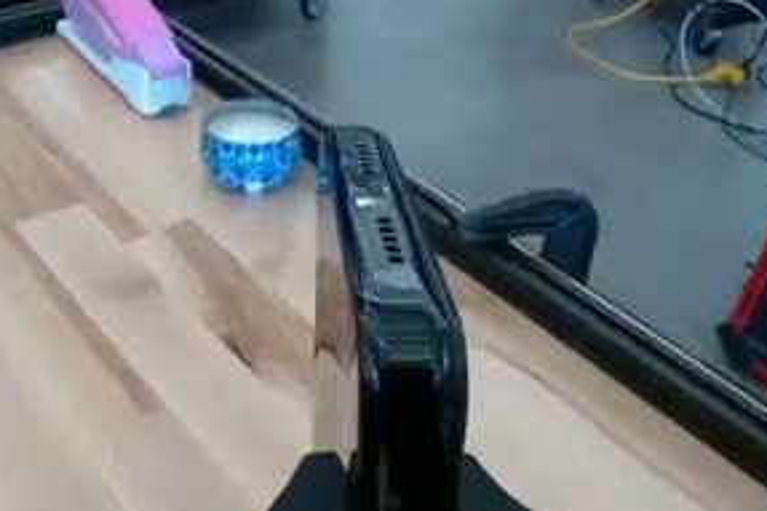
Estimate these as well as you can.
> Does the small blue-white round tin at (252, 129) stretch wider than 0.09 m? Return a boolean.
False
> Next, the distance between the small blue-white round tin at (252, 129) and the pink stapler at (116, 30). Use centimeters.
15
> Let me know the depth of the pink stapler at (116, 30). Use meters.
0.60
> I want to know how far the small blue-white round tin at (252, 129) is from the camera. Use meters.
0.53
